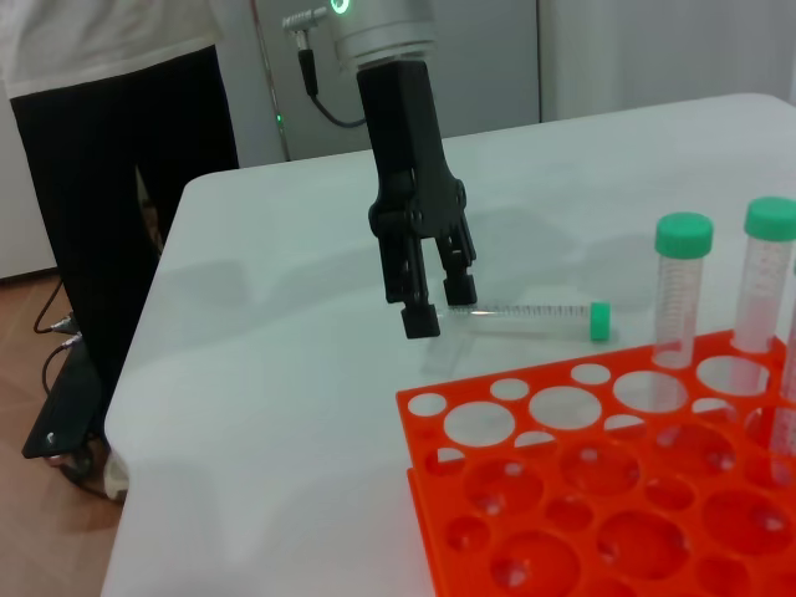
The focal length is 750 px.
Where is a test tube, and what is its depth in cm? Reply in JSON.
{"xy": [684, 239], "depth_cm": 28.8}
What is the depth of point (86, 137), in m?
1.173
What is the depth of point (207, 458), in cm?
40.0
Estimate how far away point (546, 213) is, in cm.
61.5
